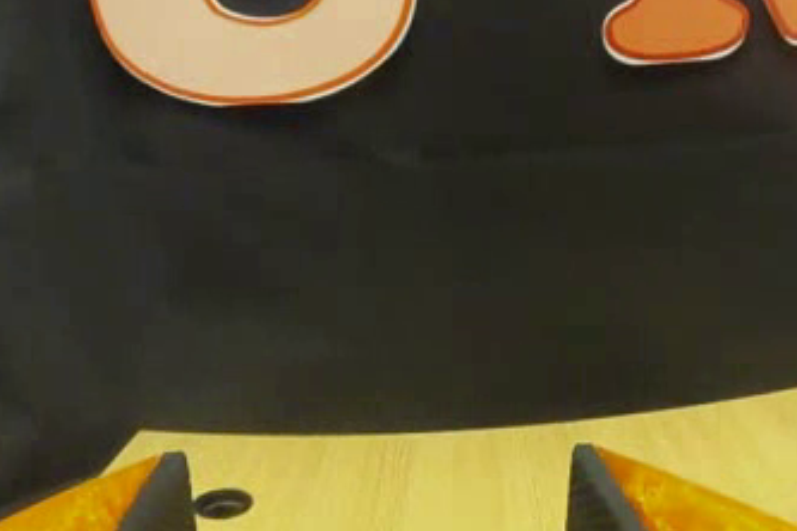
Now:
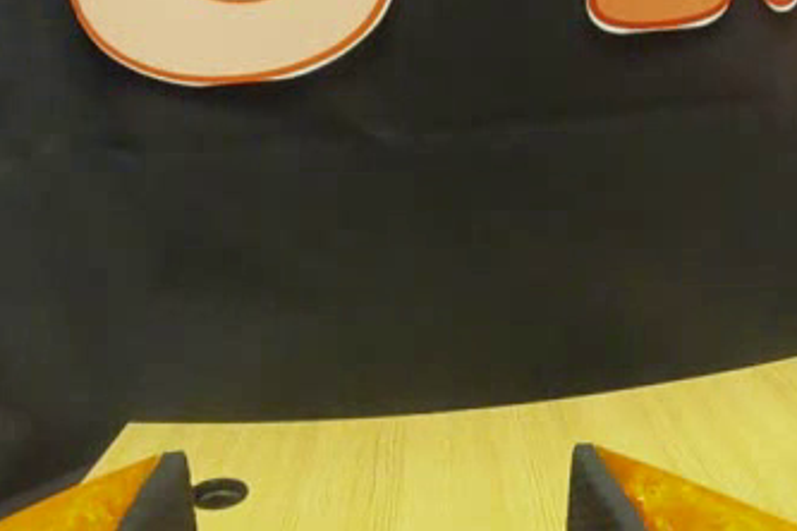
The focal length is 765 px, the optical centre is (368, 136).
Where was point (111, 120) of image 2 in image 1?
[131, 136]
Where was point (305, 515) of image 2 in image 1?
[307, 526]
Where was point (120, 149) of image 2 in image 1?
[139, 165]
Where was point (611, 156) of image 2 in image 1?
[622, 184]
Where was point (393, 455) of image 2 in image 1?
[397, 471]
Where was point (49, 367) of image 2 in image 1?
[63, 374]
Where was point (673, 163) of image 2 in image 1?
[684, 192]
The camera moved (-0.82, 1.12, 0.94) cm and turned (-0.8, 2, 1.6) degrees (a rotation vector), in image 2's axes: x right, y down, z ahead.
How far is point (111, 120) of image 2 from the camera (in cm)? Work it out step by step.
In image 1: (131, 136)
Lens distortion: too large to triangulate
Depth by eye: about 58.9 cm
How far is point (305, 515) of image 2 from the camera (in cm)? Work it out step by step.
In image 1: (307, 526)
Lens distortion: too large to triangulate
Depth by eye: about 50.9 cm
